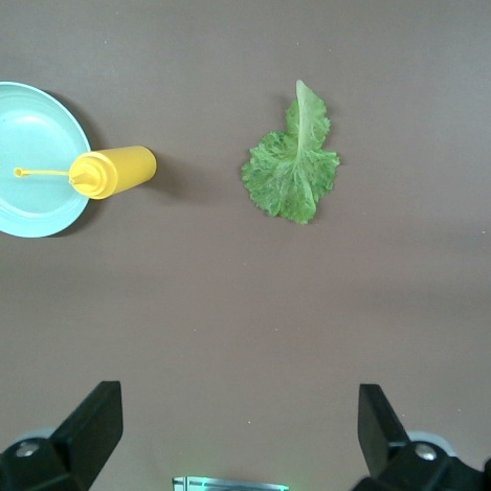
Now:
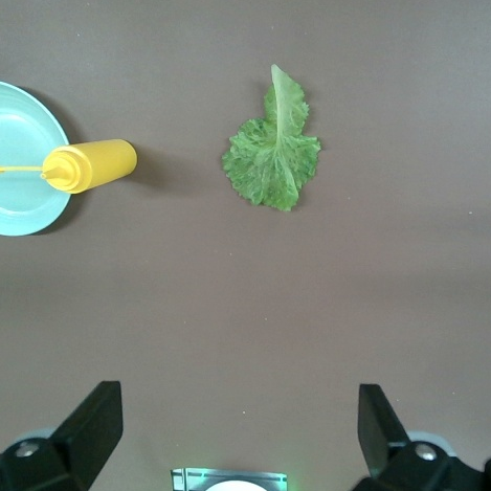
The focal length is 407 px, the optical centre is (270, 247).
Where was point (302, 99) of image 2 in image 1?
[324, 115]
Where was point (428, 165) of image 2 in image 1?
[444, 184]
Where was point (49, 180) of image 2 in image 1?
[76, 186]
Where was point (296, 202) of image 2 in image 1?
[313, 215]
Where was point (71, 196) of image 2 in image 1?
[89, 200]
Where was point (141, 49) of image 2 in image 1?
[167, 59]
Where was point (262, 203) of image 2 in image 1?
[278, 215]
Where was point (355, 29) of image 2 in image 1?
[378, 49]
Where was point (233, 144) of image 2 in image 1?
[254, 156]
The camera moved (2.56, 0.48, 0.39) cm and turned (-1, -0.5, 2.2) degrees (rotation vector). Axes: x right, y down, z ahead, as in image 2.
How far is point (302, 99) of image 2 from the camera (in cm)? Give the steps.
Same point in image 1: (324, 115)
Lens distortion: small
With the camera's turn undone = (324, 115) rotated by (1, 0.5, -2.2) degrees = (323, 105)
Parallax in x = 323 - 302 = 21 px
Pixels from centre = 323 - 270 = 53 px
Depth = (focal length * move right - pixels from centre * move ahead) / parallax = (407 * 2.56 - 53 * 0.39) / 21 = (1041.92 - 20.67) / 21 = 1021.25 / 21 = 48.6 cm
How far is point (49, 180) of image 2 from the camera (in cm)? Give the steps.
Same point in image 1: (76, 186)
Lens distortion: small
With the camera's turn undone = (76, 186) rotated by (1, 0.5, -2.2) degrees = (78, 186)
Parallax in x = 78 - 49 = 29 px
Pixels from centre = 78 - 270 = -192 px
Depth = (focal length * move right - pixels from centre * move ahead) / parallax = (407 * 2.56 - (-192) * 0.39) / 29 = (1041.92 - (-74.88)) / 29 = 1116.8 / 29 = 38.5 cm
